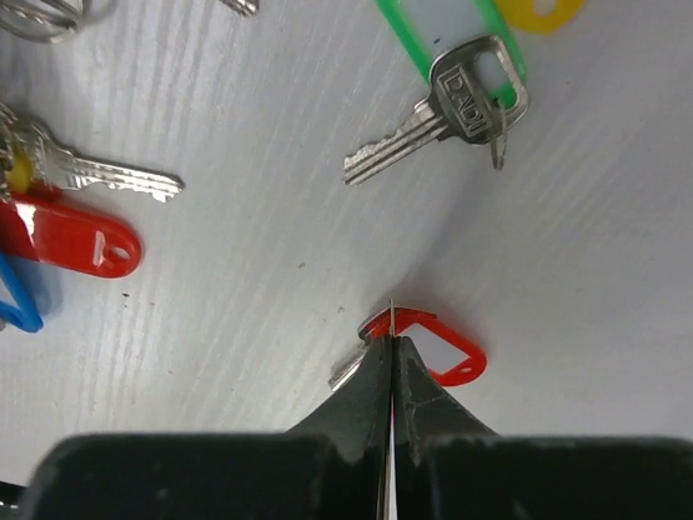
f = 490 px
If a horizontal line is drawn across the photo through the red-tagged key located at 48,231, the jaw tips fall below it.
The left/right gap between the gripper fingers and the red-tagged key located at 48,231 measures 99 mm left.
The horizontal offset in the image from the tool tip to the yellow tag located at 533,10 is 33 mm right.
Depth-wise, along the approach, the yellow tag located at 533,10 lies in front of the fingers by 39 mm.
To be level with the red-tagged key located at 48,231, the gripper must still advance 20 mm.
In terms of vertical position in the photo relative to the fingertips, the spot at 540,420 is further down.
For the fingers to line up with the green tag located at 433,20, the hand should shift 10 mm right.
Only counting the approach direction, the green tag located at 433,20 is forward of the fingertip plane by 38 mm.
